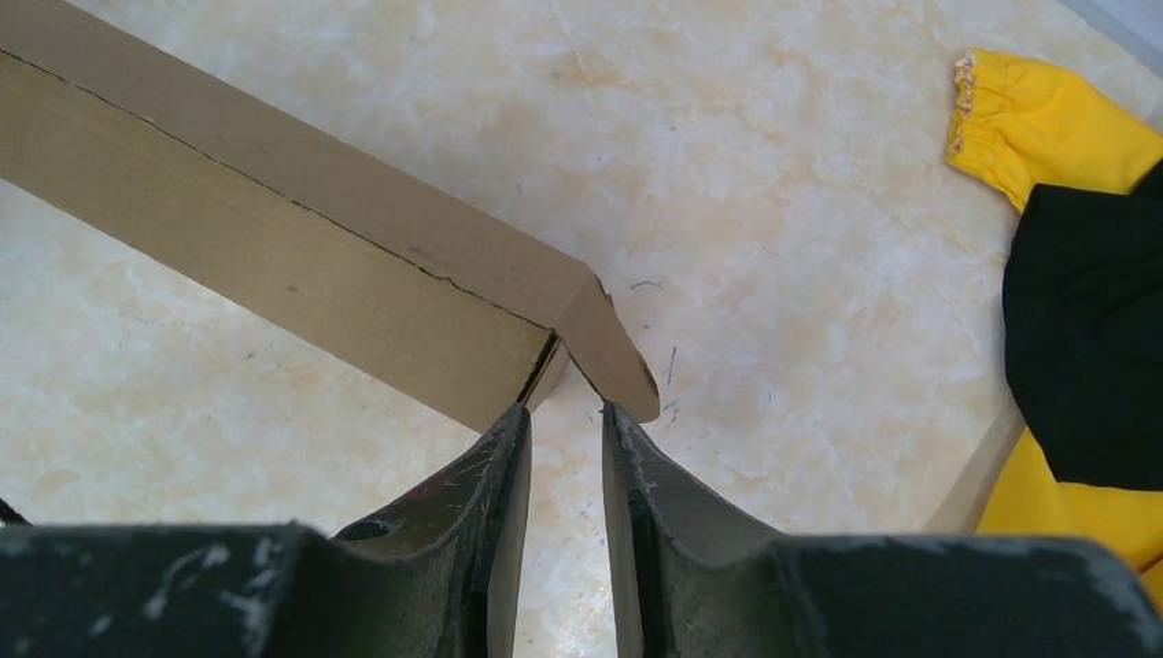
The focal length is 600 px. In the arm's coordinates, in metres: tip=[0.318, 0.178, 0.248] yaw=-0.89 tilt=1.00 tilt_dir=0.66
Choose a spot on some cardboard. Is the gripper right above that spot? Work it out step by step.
Cardboard: at (450, 305)
Where the gripper would land: (560, 413)
Offset right in the picture ≈ -0.038 m
Offset up in the picture ≈ 0.036 m
Picture right, in the arm's axes = (cos(yaw), sin(yaw)) = (cos(-0.89), sin(-0.89)) = (0.629, -0.777)
Picture up, in the arm's axes = (-sin(yaw), cos(yaw)) = (0.777, 0.629)
Move = offset right × picture right + offset up × picture up = -0.038 × (0.629, -0.777) + 0.036 × (0.777, 0.629) = (0.004, 0.052) m
Target = tip + move = (0.318, 0.178) + (0.004, 0.052) = (0.322, 0.230) m
Distance to move = √(0.004² + 0.052²) = 0.052 m
Lined up (within 0.02 m)? 0.052 ≥ 0.02, so no
